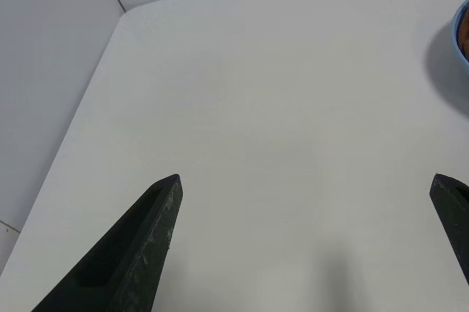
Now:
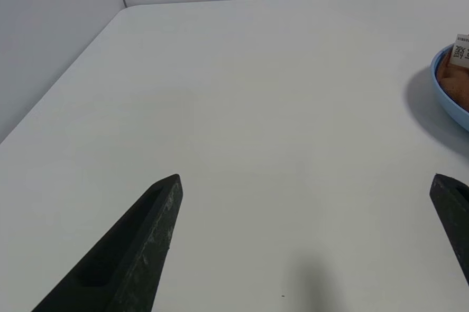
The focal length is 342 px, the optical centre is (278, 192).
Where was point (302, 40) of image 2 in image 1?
[306, 14]
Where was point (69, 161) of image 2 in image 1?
[101, 195]
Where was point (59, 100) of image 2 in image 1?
[80, 129]
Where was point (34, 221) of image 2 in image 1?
hidden
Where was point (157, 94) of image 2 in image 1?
[169, 107]
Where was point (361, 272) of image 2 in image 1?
[395, 282]
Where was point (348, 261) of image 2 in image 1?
[380, 271]
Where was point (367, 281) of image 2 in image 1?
[401, 292]
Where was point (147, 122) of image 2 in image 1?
[164, 141]
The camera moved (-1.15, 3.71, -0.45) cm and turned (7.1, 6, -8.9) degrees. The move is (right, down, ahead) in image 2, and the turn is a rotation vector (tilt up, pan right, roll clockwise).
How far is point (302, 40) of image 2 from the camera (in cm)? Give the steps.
Same point in image 1: (306, 14)
Lens distortion: small
With the camera's turn undone = (306, 14) rotated by (-7.1, -6, 8.9) degrees = (292, 69)
Parallax in y = 69 − 40 = 29 px
Pixels from centre = 69 − 192 = -123 px
Depth = (focal length × move down − pixels from centre × move ahead) ÷ parallax = (342 × 3.71 − (-123) × (-0.45)) ÷ 29 = (1268.82 − 55.35) ÷ 29 = 1213.47 ÷ 29 = 41.8 cm
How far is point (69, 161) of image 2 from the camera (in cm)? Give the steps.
Same point in image 1: (101, 195)
Lens distortion: small
With the camera's turn undone = (101, 195) rotated by (-7.1, -6, 8.9) degrees = (51, 207)
Parallax in y = 207 − 161 = 46 px
Pixels from centre = 207 − 192 = 15 px
Depth = (focal length × move down − pixels from centre × move ahead) ÷ parallax = (342 × 3.71 − 15 × (-0.45)) ÷ 46 = (1268.82 − (-6.75)) ÷ 46 = 1275.57 ÷ 46 = 27.7 cm
